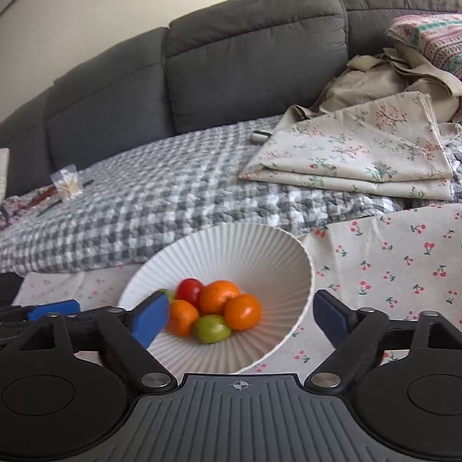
**Would the green fruit at (213, 328) go between two walls 1 centimetre apart? (yes/no)**
No

